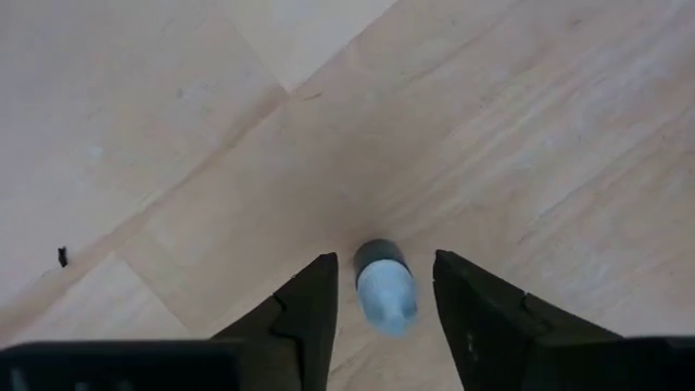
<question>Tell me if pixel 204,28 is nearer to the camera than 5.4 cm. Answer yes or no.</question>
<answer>no</answer>
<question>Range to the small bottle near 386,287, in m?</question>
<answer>Somewhere near 0.106 m.</answer>
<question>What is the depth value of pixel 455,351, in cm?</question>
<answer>It's 8.9 cm away.</answer>
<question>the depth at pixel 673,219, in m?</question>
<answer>Estimated at 0.137 m.</answer>
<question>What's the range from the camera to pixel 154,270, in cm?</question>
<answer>Approximately 13.9 cm.</answer>
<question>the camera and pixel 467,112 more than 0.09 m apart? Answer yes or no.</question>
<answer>yes</answer>
